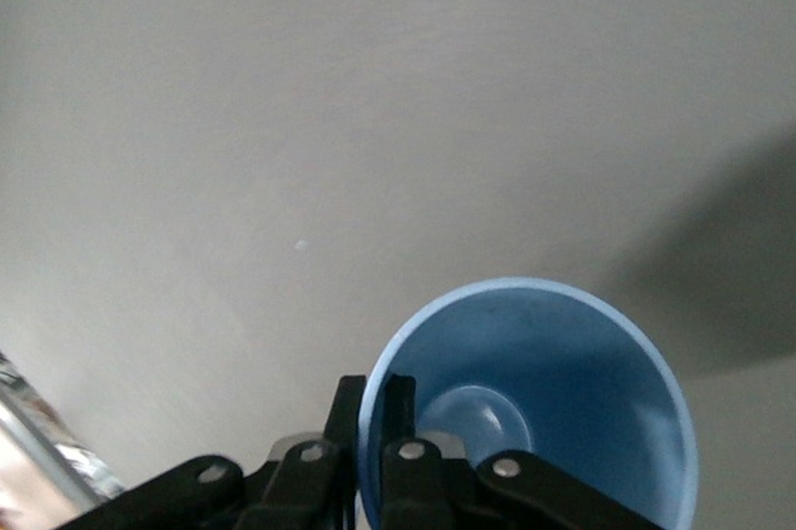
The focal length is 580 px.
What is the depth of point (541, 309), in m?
0.155
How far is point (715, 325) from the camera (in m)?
0.247
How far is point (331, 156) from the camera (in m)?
0.325
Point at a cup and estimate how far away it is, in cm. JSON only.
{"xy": [527, 426], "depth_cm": 21.1}
